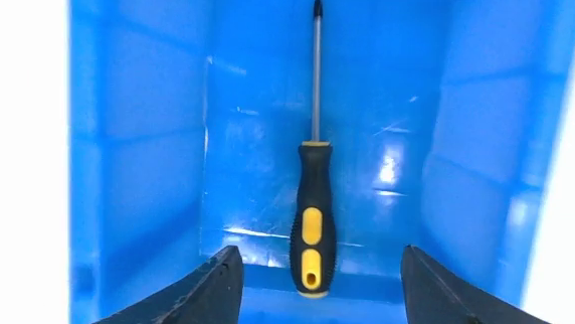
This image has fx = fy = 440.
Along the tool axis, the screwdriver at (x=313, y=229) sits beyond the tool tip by 2.1 inches.
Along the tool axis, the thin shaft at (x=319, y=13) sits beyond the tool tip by 5.5 inches.
